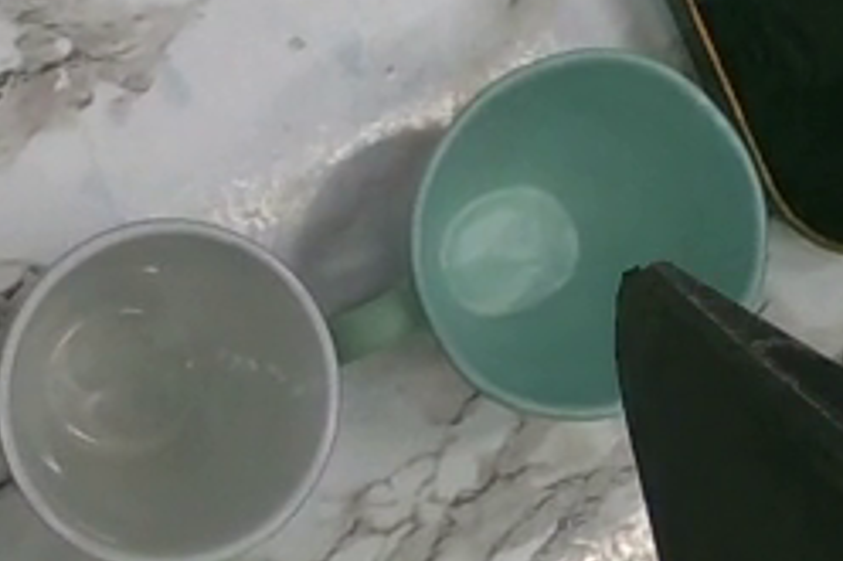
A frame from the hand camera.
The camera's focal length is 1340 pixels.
Is the teal cup positioned on the right or on the left of the white mug, as seen in the image?
=> Right
Do you think the white mug is narrow enough for the gripper fingers if they open to 5.2 centimeters?
=> No
Relative to the photo, should the white mug be pushed down or up so it arrives at the teal cup?
=> Up
